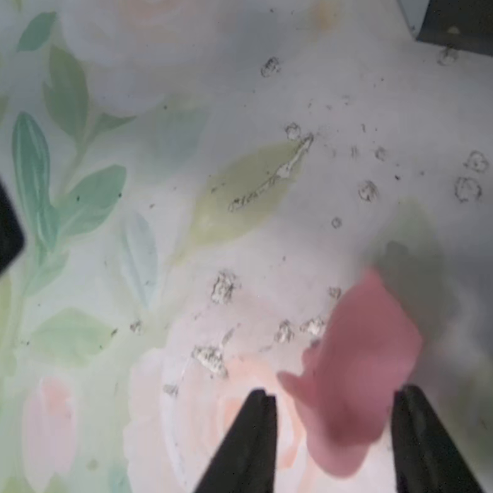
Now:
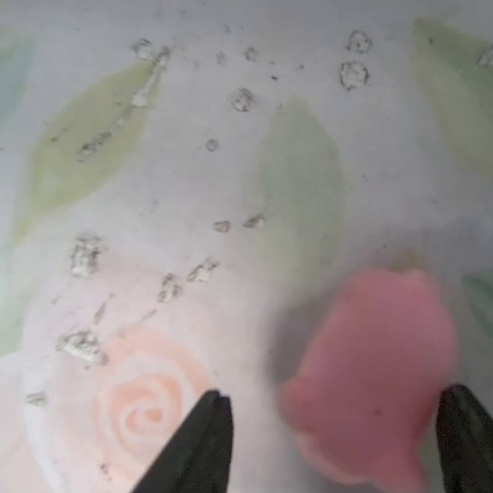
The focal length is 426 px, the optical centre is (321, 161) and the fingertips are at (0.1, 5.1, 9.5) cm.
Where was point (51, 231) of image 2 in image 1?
[201, 261]
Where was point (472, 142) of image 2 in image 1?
out of view
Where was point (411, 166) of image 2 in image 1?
out of view
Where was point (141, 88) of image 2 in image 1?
[286, 163]
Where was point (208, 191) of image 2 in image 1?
[328, 260]
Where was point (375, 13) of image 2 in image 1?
out of view
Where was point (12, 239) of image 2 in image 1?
[172, 260]
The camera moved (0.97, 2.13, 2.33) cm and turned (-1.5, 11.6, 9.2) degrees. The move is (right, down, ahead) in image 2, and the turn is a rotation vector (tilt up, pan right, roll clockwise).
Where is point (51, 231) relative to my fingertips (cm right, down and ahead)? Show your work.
Match in image 1: (201, 261)
Lens distortion: small
Without the rotation = (201, 261) rotated by (1.5, -11.6, -9.2) degrees = (121, 283)
Parallax in x = 121 - 51 = 70 px
Pixels from centre = 121 - 321 = -200 px
Depth = (focal length * move right - pixels from centre * move ahead) / parallax = (426 * 0.97 - (-200) * 2.33) / 70 = (413.22 - (-466)) / 70 = 879.22 / 70 = 12.6 cm
Right of the camera: about -8.0 cm
Down from the camera: about 1.9 cm
From the fingertips = (right, down, depth) - fingertips = (-8.0, 1.9, 12.6) - (0.1, 5.1, 9.5) = (-8.1, -3.2, 3.1) cm
Between the fingers? no
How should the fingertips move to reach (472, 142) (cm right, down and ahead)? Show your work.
Match in image 1: out of view, so can't triangulate
Depth by eye: about 10.9 cm
Right of the camera = (x - centre x) * depth / focal length = (472 - 321) * 10.9 / 426 = 3.9 cm
Down from the camera = (y - centre y) * depth / focal length = (142 - 161) * 10.9 / 426 = -0.5 cm
From the fingertips = (right, down, depth) - fingertips = (3.9, -0.5, 10.9) - (0.1, 5.1, 9.5) = (3.8, -5.6, 1.4) cm
Between the fingers? no
